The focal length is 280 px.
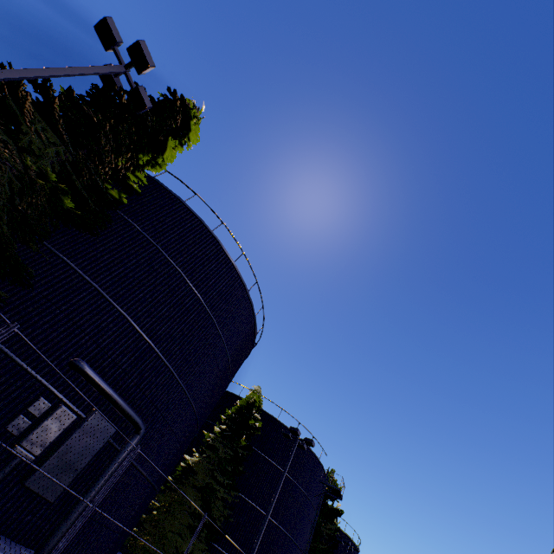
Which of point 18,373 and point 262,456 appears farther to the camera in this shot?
point 262,456

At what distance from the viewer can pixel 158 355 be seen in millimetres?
11469

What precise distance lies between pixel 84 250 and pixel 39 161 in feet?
12.6

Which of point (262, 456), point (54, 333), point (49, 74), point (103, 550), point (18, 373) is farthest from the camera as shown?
point (262, 456)

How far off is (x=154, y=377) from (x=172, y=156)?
8.89 m

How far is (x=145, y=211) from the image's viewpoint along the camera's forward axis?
13.1 m

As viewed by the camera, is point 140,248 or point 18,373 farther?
point 140,248

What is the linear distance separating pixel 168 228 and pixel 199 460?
13606 mm

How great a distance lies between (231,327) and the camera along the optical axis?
15.4m

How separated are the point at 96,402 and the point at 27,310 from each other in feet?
12.3

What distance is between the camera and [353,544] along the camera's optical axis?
3662 cm

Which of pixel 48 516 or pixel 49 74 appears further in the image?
pixel 48 516

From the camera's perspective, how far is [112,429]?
31.5 feet

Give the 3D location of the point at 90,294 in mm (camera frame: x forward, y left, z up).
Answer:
(10172, 6850, -652)

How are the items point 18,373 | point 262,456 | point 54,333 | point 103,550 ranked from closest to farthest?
point 18,373 → point 54,333 → point 103,550 → point 262,456

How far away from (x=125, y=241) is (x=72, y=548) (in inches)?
420

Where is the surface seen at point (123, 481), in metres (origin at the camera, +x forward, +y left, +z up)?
(10.38, 5.76, -7.67)

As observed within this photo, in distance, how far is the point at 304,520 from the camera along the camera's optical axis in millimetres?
23328

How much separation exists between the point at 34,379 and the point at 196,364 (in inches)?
239

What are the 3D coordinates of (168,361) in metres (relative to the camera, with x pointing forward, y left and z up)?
(11.82, 4.64, -3.60)

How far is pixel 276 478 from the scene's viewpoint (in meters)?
22.5

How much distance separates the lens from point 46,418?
27.0 feet

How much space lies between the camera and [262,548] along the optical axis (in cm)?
1988
